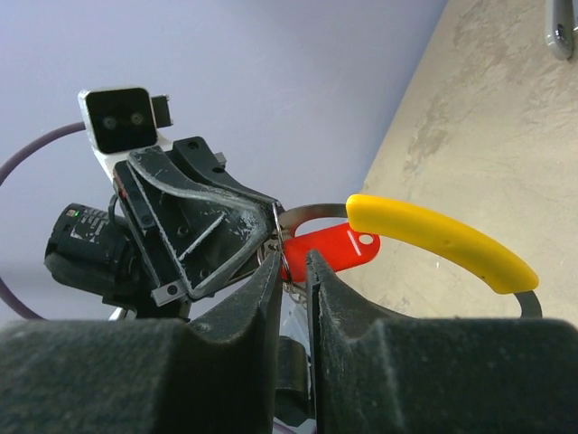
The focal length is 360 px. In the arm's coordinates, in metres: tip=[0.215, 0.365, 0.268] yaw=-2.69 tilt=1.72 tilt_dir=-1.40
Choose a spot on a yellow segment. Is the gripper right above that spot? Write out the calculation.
Yellow segment: pixel (414, 225)
Where the gripper would land: (299, 262)
Offset right in the picture ~ 0.041 m
Offset up in the picture ~ -0.008 m (measured in the arm's xy plane; from this camera angle, the point appears above the landing spot)
Picture right, in the arm's axes = (cos(yaw), sin(yaw)) = (cos(-2.69), sin(-2.69)) = (-0.900, -0.436)
Picture up, in the arm's axes = (-sin(yaw), cos(yaw)) = (0.436, -0.900)
Move = offset right * picture right + offset up * picture up = 0.041 * (-0.900, -0.436) + (-0.008) * (0.436, -0.900) = (-0.040, -0.011) m
Target = tip + move = (0.215, 0.365) + (-0.040, -0.011) = (0.175, 0.354) m
Length of the move = sqrt((-0.040)**2 + (-0.011)**2) = 0.041 m
Lined up (within 0.02 m)? 0.041 >= 0.02, so no
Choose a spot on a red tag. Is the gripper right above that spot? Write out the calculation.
Red tag: pixel (346, 249)
Where the gripper would land: (299, 262)
Offset right in the picture ~ 0.013 m
Offset up in the picture ~ 0.002 m
Picture right, in the arm's axes = (cos(yaw), sin(yaw)) = (cos(-2.69), sin(-2.69)) = (-0.900, -0.436)
Picture up, in the arm's axes = (-sin(yaw), cos(yaw)) = (0.436, -0.900)
Move = offset right * picture right + offset up * picture up = 0.013 * (-0.900, -0.436) + 0.002 * (0.436, -0.900) = (-0.011, -0.007) m
Target = tip + move = (0.215, 0.365) + (-0.011, -0.007) = (0.204, 0.358) m
Length of the move = sqrt((-0.011)**2 + (-0.007)**2) = 0.013 m
Lined up (within 0.02 m)? 0.013 < 0.02, so yes
